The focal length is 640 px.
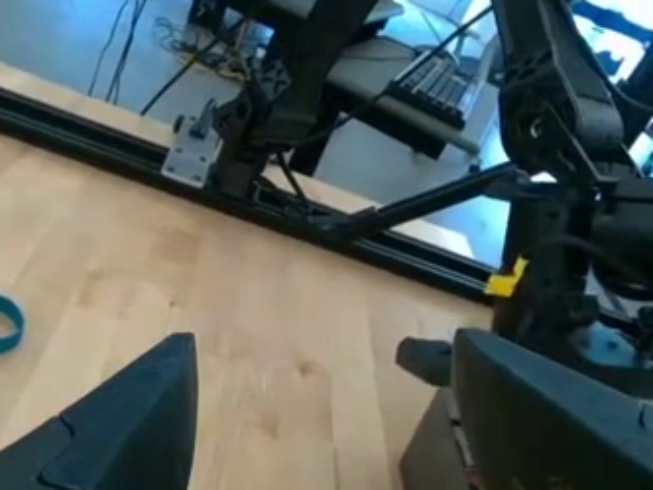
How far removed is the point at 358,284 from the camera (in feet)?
2.387

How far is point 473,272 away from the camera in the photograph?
0.838m

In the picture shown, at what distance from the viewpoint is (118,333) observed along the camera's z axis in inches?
19.83

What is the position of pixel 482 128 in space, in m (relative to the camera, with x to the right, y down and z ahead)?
(0.284, -0.214, 1.202)

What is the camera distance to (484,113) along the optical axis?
129.3cm

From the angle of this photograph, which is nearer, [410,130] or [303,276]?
[303,276]

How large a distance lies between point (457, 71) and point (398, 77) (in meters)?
0.340

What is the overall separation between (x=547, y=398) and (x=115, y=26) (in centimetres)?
399.9

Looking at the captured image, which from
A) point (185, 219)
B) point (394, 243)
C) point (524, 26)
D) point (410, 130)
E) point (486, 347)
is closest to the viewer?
point (486, 347)

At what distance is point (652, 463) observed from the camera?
6.5cm

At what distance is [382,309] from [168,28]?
11.748 feet

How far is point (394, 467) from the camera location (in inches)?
20.26

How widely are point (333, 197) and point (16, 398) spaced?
52.7 cm

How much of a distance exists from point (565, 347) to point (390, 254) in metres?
0.384

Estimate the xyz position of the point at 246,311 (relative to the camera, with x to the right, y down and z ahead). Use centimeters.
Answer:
(-7.6, 6.3, 59.9)

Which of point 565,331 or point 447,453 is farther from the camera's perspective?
point 447,453

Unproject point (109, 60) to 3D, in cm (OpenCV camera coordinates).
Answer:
(-115.5, -98.3, 327.1)

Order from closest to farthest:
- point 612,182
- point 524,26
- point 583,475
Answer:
1. point 583,475
2. point 612,182
3. point 524,26

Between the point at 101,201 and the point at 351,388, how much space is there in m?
0.318

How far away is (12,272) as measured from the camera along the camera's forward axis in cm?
50.7

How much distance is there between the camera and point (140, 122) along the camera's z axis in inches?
31.65

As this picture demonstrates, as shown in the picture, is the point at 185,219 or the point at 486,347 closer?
the point at 486,347

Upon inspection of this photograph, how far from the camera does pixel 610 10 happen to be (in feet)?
14.340
